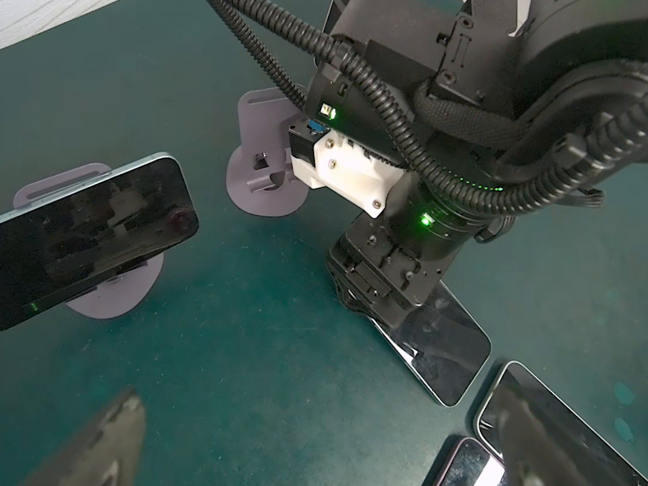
Is the lilac phone stand at (121,293) less than 40 centimeters away from the gripper tips or not? Reply YES or NO. -> YES.
